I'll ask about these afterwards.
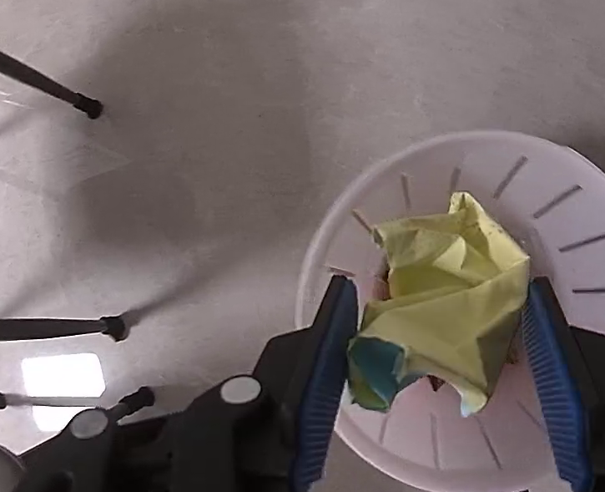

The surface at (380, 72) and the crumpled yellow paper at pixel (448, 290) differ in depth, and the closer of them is the crumpled yellow paper at pixel (448, 290).
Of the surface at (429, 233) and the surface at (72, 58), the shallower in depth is the surface at (429, 233).
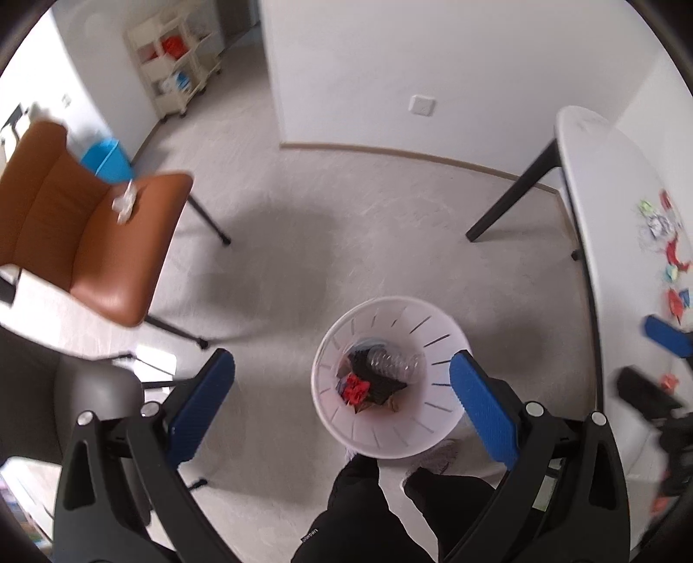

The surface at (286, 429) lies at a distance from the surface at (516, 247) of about 124.4 centimeters.
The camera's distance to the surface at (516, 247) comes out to 105.8 centimeters.
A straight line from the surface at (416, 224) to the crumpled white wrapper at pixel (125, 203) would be 106.2 centimeters long.
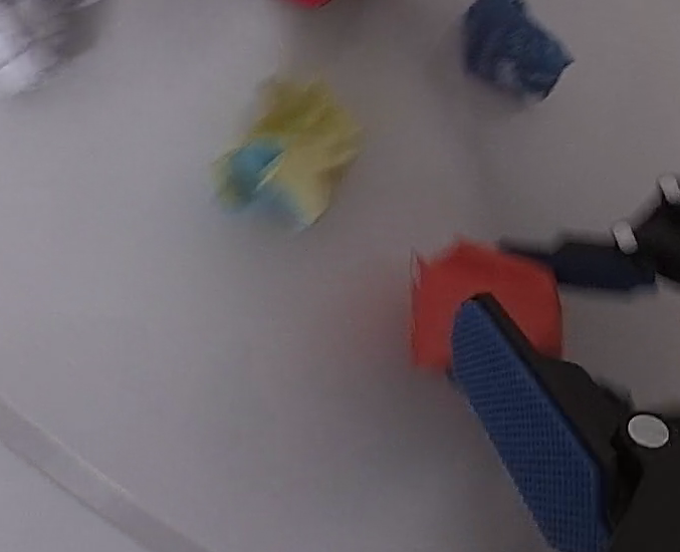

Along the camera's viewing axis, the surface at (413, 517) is 21.3 centimeters out.
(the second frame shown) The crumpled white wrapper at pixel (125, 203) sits 52.6 centimeters from the camera.
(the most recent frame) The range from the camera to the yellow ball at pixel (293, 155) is 18.9 centimeters.
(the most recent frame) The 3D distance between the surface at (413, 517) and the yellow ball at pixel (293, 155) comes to 13.5 centimeters.
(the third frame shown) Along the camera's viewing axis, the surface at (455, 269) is 19.9 centimeters out.
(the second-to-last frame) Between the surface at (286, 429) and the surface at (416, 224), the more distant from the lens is the surface at (416, 224).
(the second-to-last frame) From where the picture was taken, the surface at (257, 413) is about 81.0 centimeters away.
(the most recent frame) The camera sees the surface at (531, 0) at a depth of 27.3 centimeters.
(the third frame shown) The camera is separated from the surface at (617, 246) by 20.5 centimeters.
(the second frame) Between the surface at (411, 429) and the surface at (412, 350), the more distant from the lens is the surface at (412, 350).
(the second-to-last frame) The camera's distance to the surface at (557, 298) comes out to 98.0 centimeters.
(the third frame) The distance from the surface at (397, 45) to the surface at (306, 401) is 14.0 centimeters.
